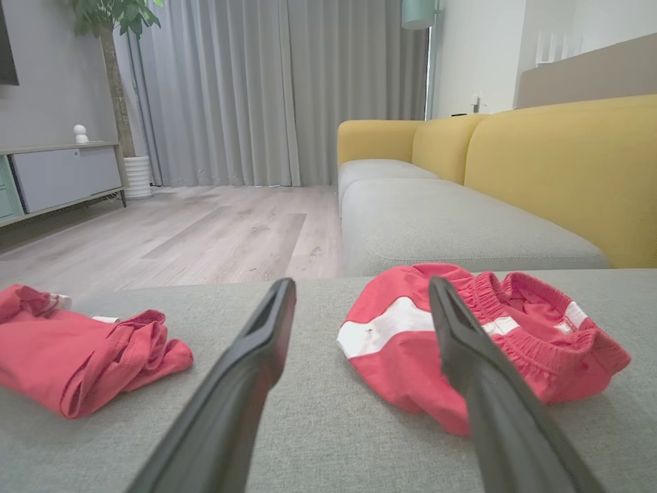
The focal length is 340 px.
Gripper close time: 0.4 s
(1) Could you work out the distance between point x=150, y=224 and the low cabinet at x=11, y=185? A rough figure will do.
Solution: ~69 cm
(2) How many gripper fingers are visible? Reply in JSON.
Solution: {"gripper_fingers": 2}
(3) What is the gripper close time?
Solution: The gripper close time is 0.4 s.
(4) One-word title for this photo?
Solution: Laundry
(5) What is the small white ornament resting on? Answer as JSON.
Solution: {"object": "small white ornament", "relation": "on", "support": "low cabinet"}
